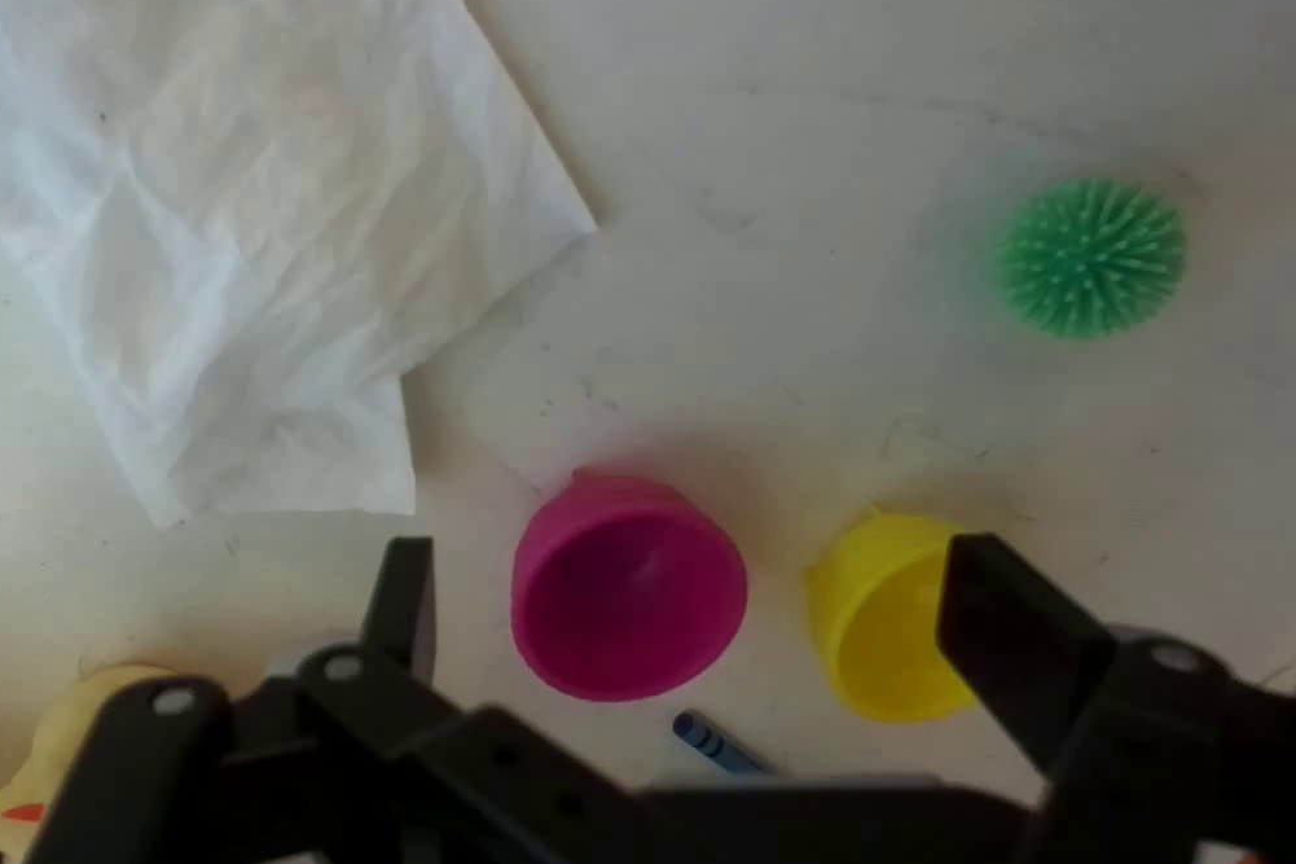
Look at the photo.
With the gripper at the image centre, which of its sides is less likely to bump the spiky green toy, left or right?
left
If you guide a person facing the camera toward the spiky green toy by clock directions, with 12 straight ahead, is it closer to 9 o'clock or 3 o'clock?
9 o'clock
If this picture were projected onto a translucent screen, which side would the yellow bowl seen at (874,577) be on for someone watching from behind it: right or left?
left
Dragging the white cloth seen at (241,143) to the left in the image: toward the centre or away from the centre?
away from the centre
